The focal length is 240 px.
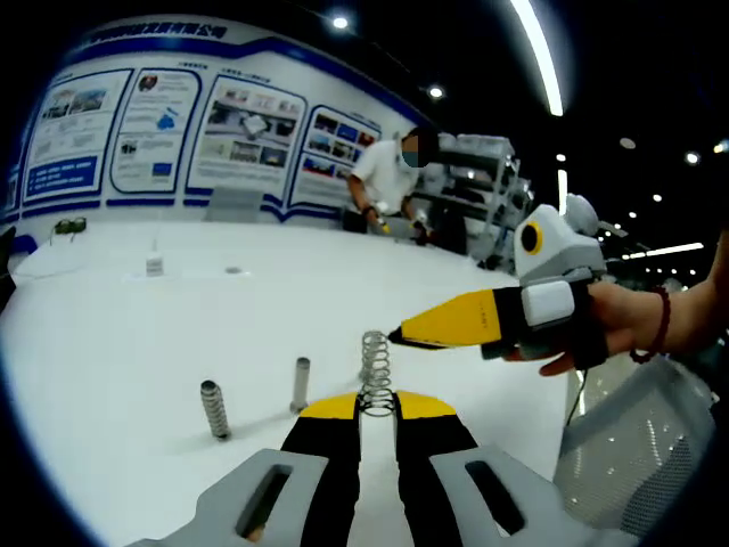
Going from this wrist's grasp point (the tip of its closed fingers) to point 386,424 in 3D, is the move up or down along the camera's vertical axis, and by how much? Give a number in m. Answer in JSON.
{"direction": "down", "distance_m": 0.078}

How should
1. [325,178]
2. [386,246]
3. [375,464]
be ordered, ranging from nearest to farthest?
[375,464] < [386,246] < [325,178]

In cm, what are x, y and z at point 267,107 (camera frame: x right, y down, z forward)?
(-91.6, -152.2, 160.0)

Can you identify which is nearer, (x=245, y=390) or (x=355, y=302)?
(x=245, y=390)

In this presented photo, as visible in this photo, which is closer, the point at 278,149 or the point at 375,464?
the point at 375,464

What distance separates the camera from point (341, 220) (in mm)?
2735

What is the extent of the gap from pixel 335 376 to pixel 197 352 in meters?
0.16

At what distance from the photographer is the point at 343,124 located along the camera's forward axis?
2197 millimetres

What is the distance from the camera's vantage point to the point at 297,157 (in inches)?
80.66

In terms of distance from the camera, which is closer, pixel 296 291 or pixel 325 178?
pixel 296 291

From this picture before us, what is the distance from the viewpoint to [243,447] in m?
0.13

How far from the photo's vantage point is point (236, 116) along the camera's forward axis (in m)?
1.46

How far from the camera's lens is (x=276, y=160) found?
1.92 metres

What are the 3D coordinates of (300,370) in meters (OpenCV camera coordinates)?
(-0.054, 0.070, 0.171)

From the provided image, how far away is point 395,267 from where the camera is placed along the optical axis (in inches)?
31.93

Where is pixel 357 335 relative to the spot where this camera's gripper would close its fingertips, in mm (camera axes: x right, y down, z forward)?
(-23, 23, 228)

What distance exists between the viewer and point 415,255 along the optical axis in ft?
3.82

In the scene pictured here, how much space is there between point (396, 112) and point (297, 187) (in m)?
1.68

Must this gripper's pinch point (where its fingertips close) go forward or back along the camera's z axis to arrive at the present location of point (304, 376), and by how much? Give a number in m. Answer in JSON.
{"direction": "forward", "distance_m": 0.058}

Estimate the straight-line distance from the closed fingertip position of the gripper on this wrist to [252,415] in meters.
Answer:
0.13

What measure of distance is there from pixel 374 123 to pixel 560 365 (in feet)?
9.81

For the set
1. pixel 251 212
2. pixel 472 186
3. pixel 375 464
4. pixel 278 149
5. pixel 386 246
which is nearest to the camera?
pixel 375 464

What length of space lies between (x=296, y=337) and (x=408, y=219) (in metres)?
1.54

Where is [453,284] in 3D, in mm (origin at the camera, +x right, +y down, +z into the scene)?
(288, 17, 801)

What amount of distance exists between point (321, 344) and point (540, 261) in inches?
10.30

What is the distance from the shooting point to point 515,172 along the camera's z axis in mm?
2221

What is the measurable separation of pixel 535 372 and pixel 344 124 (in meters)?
2.67
